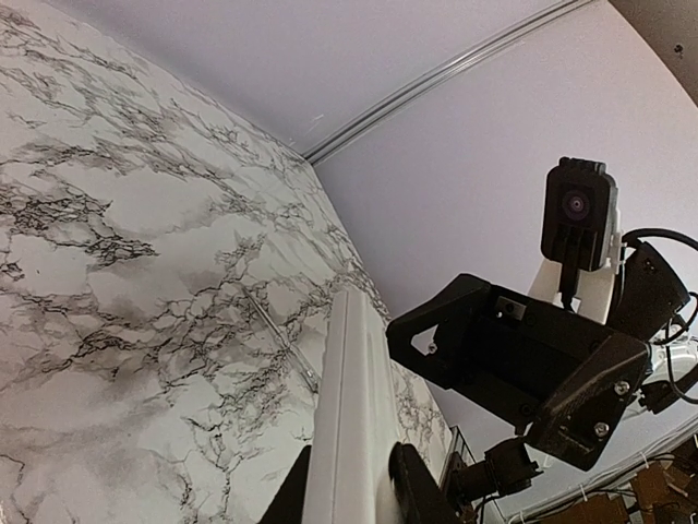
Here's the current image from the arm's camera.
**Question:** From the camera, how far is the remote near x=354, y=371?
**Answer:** 0.098 metres.

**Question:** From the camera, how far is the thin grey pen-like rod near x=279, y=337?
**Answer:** 0.365 metres.

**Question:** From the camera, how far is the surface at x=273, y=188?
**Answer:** 0.563 metres.

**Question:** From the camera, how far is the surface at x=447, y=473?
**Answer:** 0.550 metres.

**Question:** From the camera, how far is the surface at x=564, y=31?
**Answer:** 0.710 metres.

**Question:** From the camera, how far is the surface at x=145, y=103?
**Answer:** 0.347 metres.

